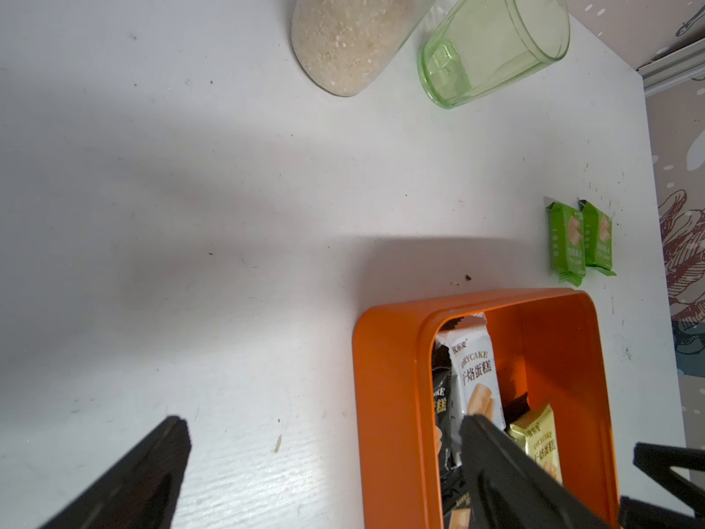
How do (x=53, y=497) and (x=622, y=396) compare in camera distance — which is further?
(x=622, y=396)

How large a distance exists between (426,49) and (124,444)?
297 mm

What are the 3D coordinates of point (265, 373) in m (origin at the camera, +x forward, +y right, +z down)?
(0.157, -0.047, 0.055)

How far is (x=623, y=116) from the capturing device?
499 mm

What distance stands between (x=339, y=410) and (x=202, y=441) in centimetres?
7.7

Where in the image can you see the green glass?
(499,50)

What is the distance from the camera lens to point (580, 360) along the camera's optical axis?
9.84 inches

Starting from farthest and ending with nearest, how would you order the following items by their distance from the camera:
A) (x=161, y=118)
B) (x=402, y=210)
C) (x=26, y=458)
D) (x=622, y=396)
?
(x=622, y=396) > (x=402, y=210) > (x=161, y=118) > (x=26, y=458)

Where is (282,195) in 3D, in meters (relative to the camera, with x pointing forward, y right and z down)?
(0.170, -0.041, -0.038)

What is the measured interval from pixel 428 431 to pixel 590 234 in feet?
1.13

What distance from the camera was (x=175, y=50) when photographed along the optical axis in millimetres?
143

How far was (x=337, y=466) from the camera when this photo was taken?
0.18m

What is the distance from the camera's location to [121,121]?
0.13 metres

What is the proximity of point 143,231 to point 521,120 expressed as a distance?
1.190 ft

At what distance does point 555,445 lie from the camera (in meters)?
0.24

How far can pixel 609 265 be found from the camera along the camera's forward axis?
1.244 feet

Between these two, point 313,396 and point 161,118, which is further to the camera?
point 313,396

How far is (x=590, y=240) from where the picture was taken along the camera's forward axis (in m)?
0.37
